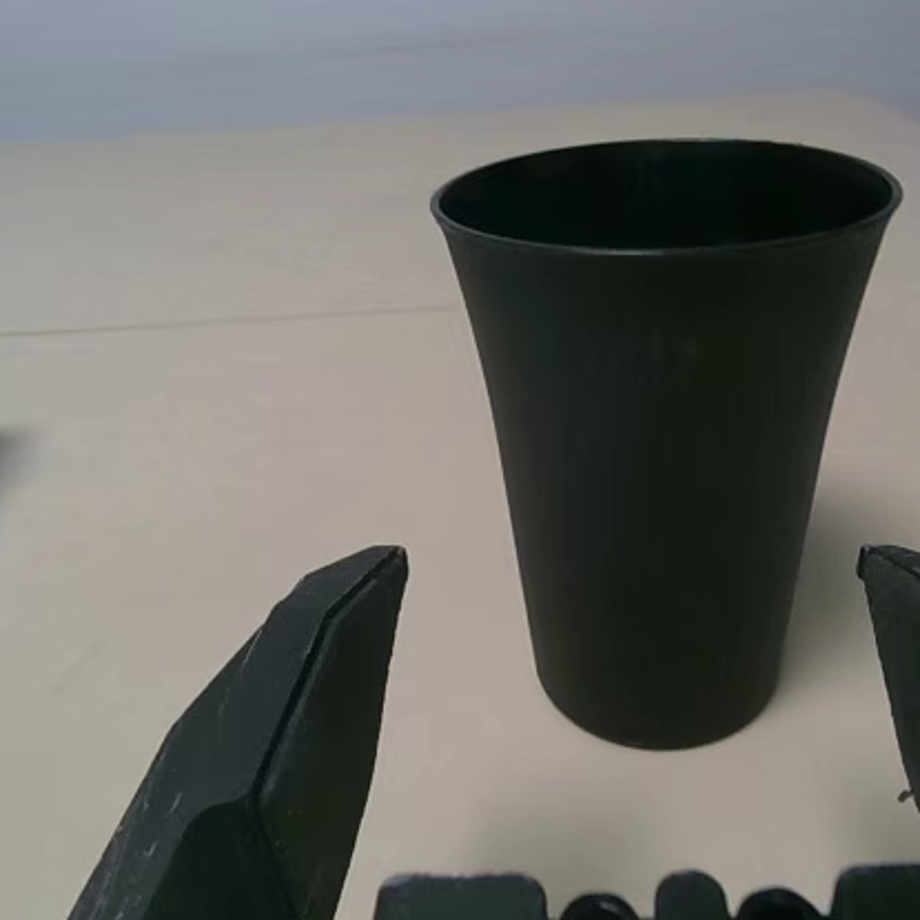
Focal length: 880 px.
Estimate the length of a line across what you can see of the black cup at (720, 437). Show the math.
True size ≈ 13.0 cm
Edges: (653, 140), (775, 679)
Size in the image = √((775 - 653)² + (679 - 140)²) = 553 px
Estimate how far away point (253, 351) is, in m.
0.439
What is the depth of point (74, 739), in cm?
22.2
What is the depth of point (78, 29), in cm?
88.4
